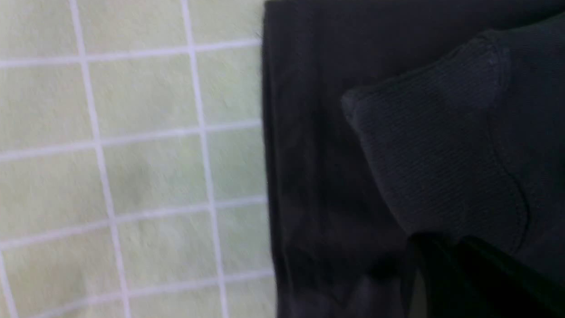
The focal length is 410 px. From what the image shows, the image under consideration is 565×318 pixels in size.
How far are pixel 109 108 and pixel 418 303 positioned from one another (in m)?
0.155

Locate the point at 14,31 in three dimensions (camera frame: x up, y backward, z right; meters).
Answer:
(0.052, -0.169, -0.110)

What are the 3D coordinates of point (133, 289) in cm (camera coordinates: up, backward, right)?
(-6.3, -19.8, -7.2)

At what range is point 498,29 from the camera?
0.199 metres

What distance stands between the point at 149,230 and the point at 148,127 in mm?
50

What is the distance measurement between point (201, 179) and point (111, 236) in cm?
4.9

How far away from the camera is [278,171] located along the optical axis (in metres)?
0.197

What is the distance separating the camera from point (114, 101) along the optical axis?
18.9 centimetres

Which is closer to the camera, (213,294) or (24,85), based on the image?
(24,85)

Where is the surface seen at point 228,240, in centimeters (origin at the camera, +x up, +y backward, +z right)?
(-4.0, -20.1, -2.7)

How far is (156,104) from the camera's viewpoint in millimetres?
192

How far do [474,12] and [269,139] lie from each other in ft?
0.379

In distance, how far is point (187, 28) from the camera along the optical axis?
18.9 cm

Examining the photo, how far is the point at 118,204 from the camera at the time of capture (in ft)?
0.632

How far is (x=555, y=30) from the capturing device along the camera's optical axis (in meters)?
0.185

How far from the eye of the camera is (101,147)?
189 mm

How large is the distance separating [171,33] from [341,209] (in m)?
0.116

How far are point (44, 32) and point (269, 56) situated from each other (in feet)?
0.315

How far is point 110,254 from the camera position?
0.635 ft

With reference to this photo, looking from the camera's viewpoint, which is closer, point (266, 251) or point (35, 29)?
point (35, 29)

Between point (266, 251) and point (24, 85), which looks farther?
point (266, 251)
